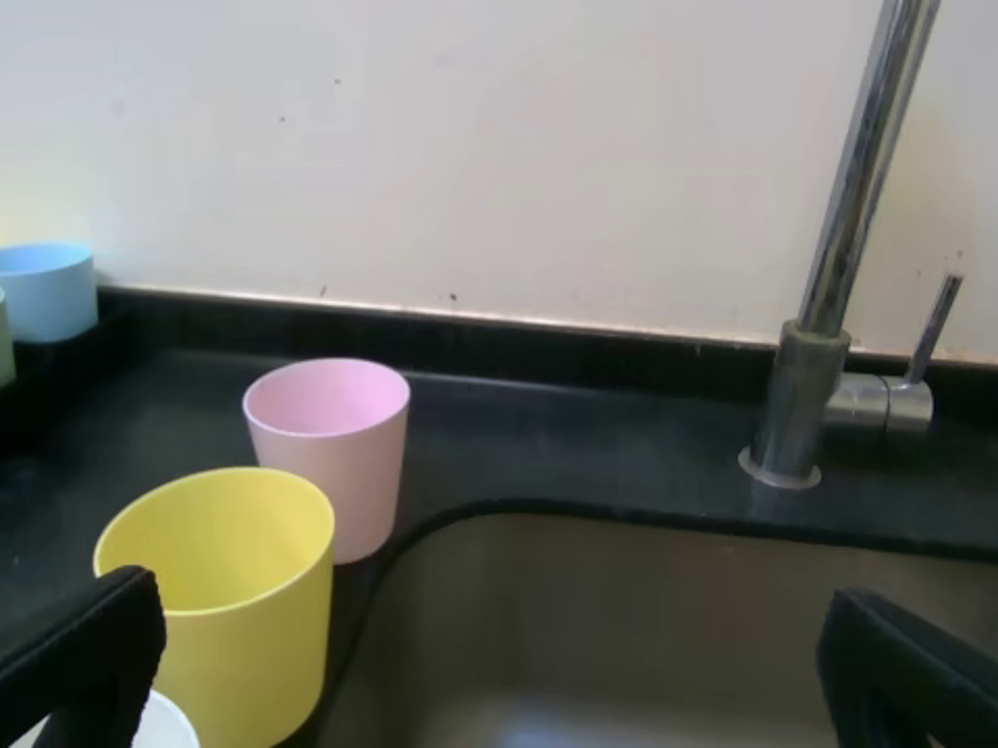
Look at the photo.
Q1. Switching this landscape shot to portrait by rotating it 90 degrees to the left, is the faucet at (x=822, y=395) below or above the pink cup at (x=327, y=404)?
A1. Above.

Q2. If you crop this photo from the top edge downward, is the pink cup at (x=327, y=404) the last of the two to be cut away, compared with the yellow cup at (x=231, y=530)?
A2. No.

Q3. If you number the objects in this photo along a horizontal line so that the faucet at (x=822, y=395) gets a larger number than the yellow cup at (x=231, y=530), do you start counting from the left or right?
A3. Left.

